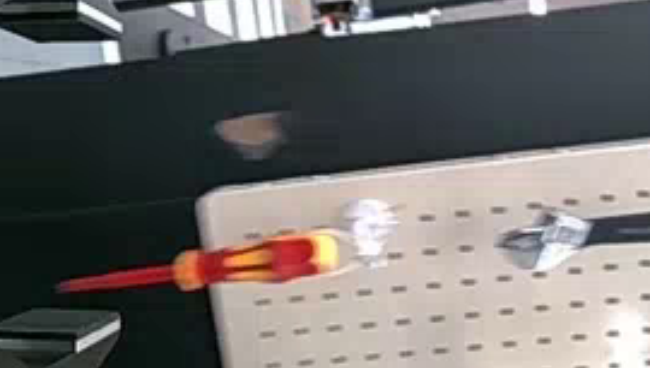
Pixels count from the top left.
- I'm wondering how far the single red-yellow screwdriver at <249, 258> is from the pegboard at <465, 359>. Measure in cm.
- About 23.3 centimeters
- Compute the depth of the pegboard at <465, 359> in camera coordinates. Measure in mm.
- About 472 millimeters
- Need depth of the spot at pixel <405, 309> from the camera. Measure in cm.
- About 47.2 centimeters
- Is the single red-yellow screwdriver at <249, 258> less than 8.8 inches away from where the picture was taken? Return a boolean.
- False
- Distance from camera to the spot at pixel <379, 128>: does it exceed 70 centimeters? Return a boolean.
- False
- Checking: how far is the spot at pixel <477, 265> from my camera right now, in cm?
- About 45.6 centimeters
